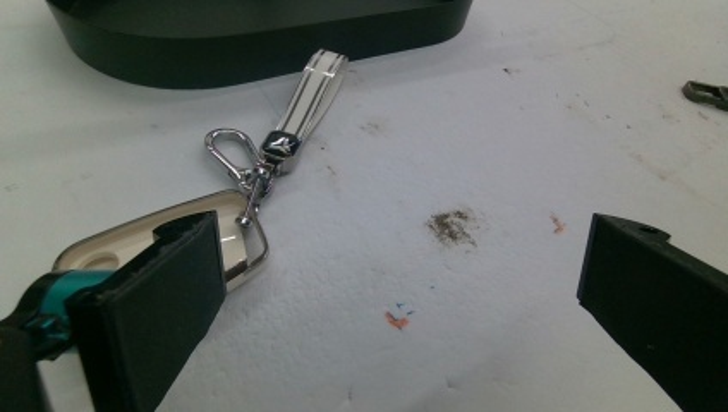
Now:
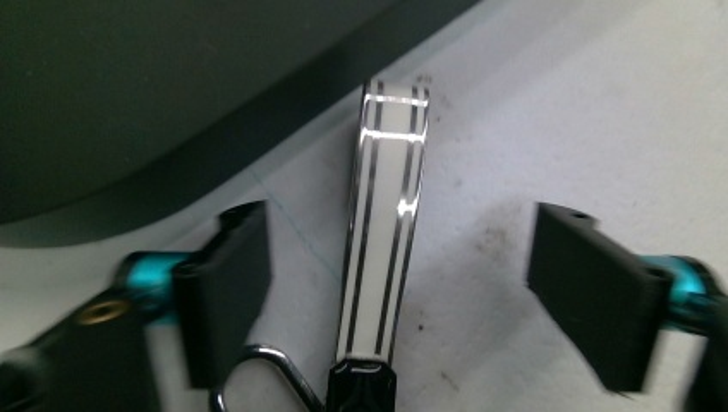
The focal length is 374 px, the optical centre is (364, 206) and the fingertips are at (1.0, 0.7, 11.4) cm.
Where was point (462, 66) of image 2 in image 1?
[374, 71]
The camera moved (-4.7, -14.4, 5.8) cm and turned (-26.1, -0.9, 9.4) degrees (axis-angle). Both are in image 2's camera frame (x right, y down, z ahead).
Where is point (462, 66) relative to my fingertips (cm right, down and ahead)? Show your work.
In image 1: (374, 71)
Lens distortion: small
Without the rotation = (374, 71) rotated by (26.1, 0.9, -9.4) degrees = (337, -180)
Parallax in y = -180 − 66 = -246 px
Pixels from centre = -180 − 206 = -386 px
Depth = (focal length × move down − pixels from centre × move ahead) ÷ parallax = (374 × (-14.4) − (-386) × 5.8) ÷ (-246) = (-5385.6 − (-2238.8)) ÷ (-246) = -3146.8 ÷ (-246) = 12.8 cm
Right of the camera = (x − centre x) × depth ÷ focal length = (462 − 364) × 12.8 ÷ 374 = 3.4 cm
Down from the camera = (y − centre y) × depth ÷ focal length = (66 − 206) × 12.8 ÷ 374 = -4.8 cm
From the fingertips = (right, down, depth) − fingertips = (3.4, -4.8, 12.8) − (1.0, 0.7, 11.4) = (2.4, -5.5, 1.4) cm
If I closed now, would that point be between the fingertips? no
